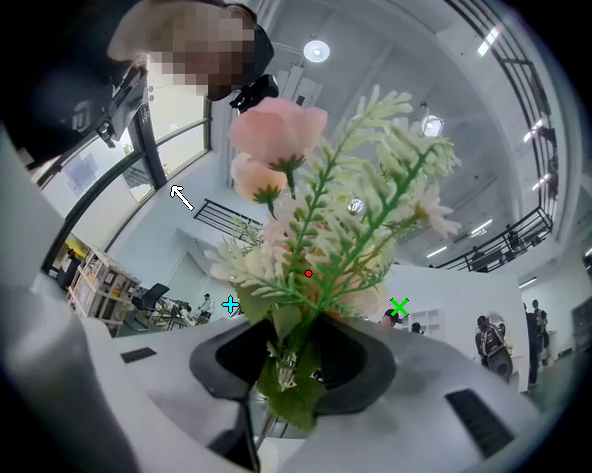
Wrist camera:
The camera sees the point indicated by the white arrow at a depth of 2.38 meters.
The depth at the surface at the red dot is 0.09 meters.
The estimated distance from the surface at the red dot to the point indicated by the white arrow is 3.71 meters.
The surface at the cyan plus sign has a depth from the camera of 4.61 meters.
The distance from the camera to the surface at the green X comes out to 2.54 meters.
